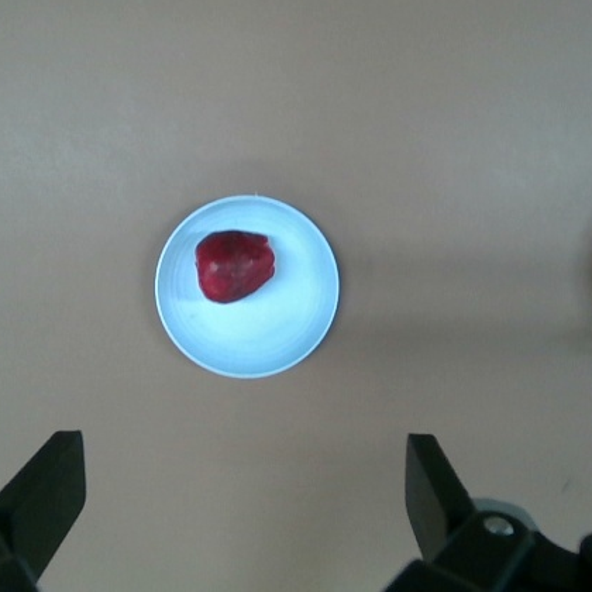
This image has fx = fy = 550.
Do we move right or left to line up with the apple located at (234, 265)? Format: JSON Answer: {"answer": "left"}
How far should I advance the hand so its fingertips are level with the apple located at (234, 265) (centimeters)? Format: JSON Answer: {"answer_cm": 37.8}
